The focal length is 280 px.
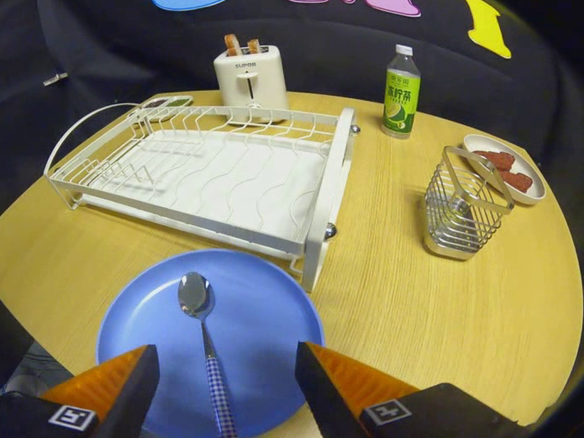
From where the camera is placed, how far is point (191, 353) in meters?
0.20

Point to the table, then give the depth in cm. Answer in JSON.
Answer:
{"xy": [440, 305], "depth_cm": 25.1}

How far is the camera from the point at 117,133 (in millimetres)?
417

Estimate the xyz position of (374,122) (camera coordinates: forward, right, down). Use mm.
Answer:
(545, 187, -237)

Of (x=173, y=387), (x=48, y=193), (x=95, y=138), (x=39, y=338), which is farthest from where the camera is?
(x=95, y=138)

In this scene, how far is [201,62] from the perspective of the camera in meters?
0.70

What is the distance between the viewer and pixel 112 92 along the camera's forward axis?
0.79 metres

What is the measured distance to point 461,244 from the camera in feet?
0.92

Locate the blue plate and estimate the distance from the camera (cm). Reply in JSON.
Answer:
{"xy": [264, 322], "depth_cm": 22.9}

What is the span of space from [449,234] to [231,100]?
1.453ft

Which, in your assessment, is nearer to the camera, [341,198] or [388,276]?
[388,276]

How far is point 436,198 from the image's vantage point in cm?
29.5

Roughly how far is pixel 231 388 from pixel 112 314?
0.444ft

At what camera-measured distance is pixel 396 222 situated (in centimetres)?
33.9

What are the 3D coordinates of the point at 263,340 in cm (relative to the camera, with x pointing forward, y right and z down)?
(21.7, -2.1, 12.0)

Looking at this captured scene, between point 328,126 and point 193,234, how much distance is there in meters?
0.36

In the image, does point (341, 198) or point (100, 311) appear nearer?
point (100, 311)

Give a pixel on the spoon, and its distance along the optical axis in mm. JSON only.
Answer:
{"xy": [207, 347], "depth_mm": 205}

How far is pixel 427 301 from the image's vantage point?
256 mm

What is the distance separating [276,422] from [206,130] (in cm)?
51.6
